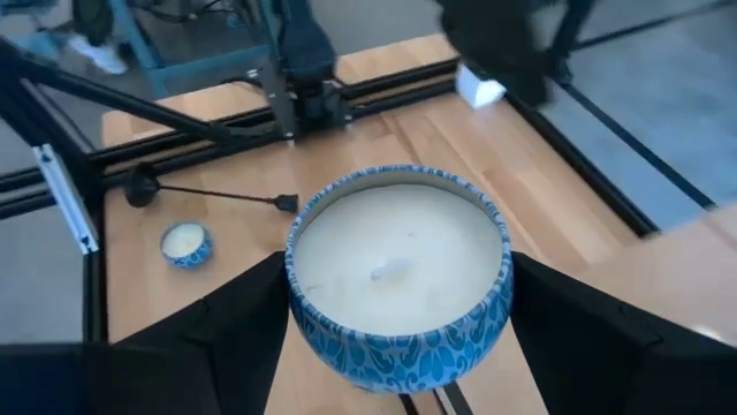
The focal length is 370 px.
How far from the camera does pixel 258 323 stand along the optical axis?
3.07 inches

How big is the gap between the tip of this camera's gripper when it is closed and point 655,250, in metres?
0.378

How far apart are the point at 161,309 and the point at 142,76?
5.969 feet

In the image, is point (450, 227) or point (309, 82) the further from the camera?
point (309, 82)

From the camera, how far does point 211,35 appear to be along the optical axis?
1876mm

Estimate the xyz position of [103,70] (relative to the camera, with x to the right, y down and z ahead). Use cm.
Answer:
(-135.1, -68.5, 189.9)

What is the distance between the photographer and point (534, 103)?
20.0 cm

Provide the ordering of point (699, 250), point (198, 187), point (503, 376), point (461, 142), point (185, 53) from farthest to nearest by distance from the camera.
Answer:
point (185, 53), point (461, 142), point (198, 187), point (699, 250), point (503, 376)

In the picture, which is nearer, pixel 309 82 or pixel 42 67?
pixel 42 67

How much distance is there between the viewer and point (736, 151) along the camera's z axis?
5.910ft

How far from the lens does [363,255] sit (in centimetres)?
10.3

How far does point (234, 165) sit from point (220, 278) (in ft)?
0.658

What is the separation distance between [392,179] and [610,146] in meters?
2.073

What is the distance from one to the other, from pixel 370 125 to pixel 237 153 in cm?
23.4

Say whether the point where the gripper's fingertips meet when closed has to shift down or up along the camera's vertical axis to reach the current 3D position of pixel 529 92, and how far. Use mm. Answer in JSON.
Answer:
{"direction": "up", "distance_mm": 79}

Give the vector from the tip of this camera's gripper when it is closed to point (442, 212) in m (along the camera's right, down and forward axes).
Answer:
(0.012, -0.016, 0.001)

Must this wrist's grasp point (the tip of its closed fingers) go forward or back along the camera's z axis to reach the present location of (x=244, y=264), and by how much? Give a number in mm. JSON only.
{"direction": "forward", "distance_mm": 401}

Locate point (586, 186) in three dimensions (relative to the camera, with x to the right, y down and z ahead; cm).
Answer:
(35.3, -3.0, 59.7)

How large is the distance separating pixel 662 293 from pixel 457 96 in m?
0.488

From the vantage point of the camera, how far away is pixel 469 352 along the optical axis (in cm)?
8.3

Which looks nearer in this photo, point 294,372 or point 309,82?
point 294,372

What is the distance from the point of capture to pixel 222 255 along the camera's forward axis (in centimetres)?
51.6

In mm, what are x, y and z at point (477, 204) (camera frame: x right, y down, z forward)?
(32, 0, 109)

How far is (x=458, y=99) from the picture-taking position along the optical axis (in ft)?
2.348

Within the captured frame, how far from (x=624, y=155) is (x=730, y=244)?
1.674 metres

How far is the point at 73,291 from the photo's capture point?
20.47 inches

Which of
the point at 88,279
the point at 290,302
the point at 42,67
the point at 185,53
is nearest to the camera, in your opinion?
the point at 290,302
